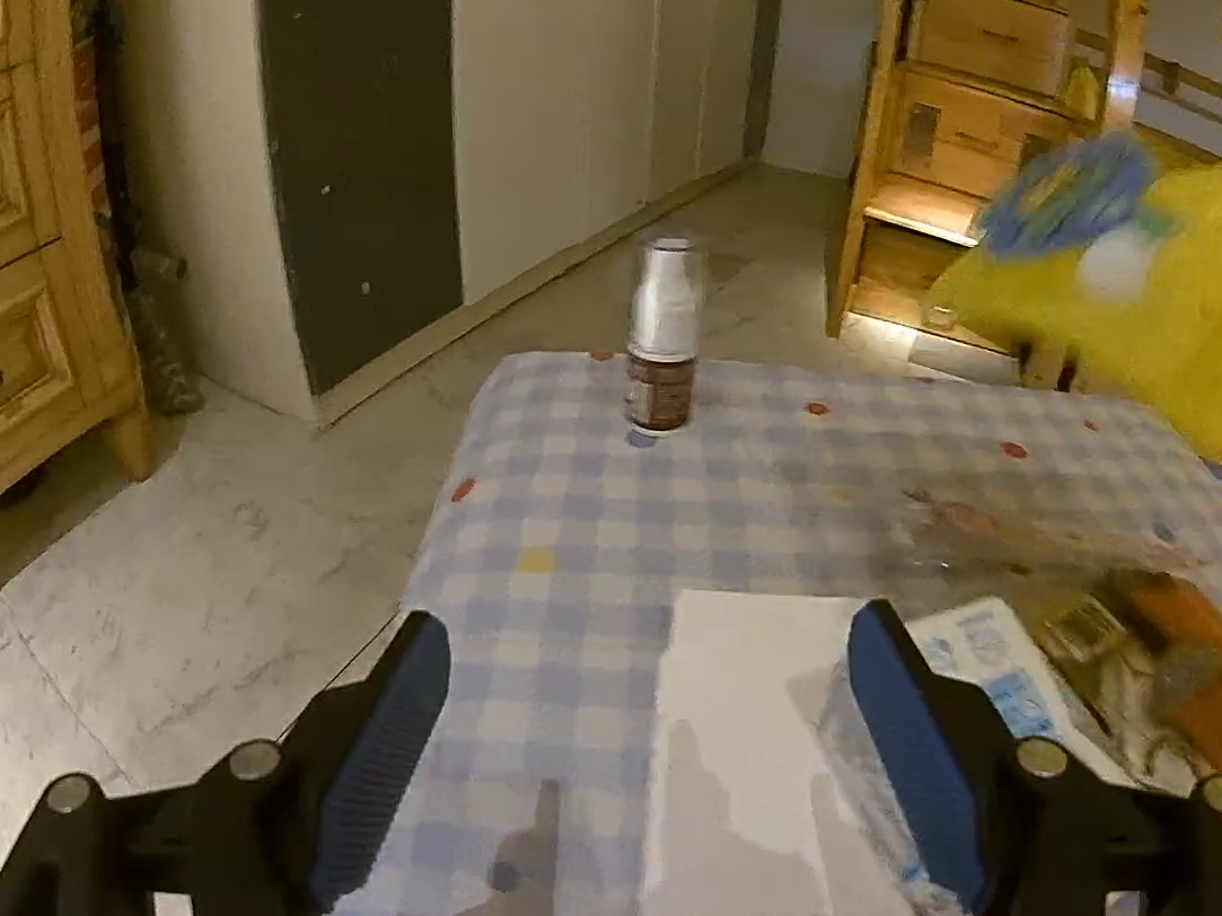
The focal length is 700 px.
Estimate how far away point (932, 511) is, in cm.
30.2
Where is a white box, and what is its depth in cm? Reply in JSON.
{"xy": [740, 818], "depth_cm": 18.2}
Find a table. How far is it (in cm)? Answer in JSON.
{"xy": [582, 525], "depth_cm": 28.5}
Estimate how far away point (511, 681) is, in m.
0.22
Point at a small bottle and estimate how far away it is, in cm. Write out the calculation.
Location: (664, 338)
Edge pixels: (628, 334), (698, 338)
Span in the image = sqrt((698 - 628)^2 + (338 - 334)^2) = 70 px
Physical span: about 3.2 cm
Depth = focal length * physical span / span in the image = 700 * 3.2 / 70 = 32.0 cm
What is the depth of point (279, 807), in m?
0.07
